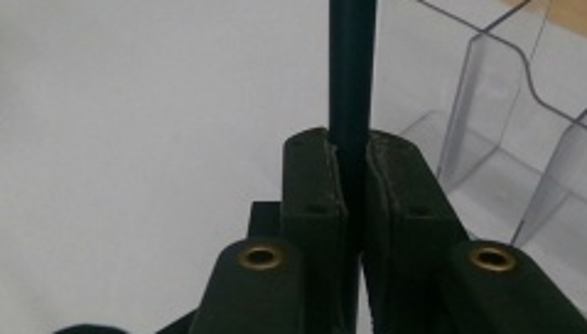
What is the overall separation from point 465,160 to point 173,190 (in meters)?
0.14

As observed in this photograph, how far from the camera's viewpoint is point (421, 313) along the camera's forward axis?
0.08 metres

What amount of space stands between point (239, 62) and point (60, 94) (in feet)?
0.36

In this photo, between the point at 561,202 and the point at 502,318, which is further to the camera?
the point at 561,202

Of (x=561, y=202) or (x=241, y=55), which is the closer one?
(x=561, y=202)

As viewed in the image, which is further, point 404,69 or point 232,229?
point 232,229

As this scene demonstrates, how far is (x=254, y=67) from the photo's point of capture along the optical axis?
0.33 m

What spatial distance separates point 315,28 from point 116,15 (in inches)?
5.48

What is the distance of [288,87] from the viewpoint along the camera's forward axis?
1.044 feet

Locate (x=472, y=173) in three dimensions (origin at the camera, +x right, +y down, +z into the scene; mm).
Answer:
(73, 2, 217)

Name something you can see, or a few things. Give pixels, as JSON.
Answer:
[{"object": "pencil", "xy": [352, 55]}]

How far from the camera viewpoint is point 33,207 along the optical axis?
0.26m

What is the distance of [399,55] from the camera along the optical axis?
214mm

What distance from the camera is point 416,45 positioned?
20.4 centimetres

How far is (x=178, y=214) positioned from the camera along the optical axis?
0.26m

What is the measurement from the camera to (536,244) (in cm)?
21.2

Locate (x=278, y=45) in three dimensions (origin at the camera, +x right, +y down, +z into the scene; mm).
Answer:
(-9, -79, 345)
